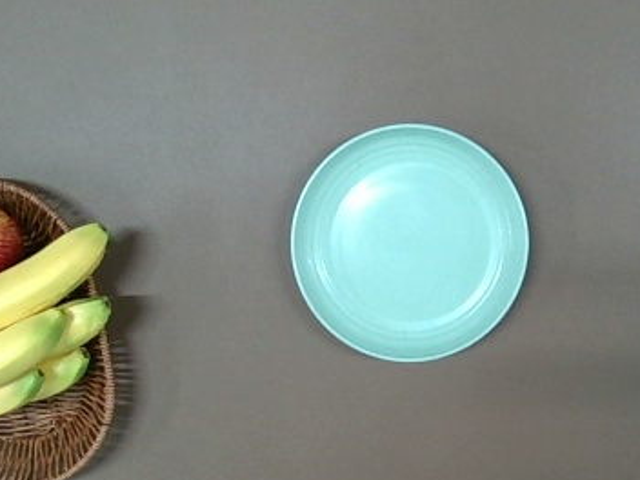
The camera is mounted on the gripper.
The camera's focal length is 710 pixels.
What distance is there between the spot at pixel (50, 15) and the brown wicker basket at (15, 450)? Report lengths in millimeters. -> The distance is about 382 mm.
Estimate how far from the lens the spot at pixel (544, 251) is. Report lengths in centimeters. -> Its depth is about 59.7 cm.
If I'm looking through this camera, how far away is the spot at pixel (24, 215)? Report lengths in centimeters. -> Somewhere near 62.9 cm.
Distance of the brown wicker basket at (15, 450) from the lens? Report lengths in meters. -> 0.655 m.
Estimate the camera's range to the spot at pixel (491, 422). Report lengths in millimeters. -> Roughly 612 mm.
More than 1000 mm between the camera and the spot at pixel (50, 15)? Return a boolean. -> false
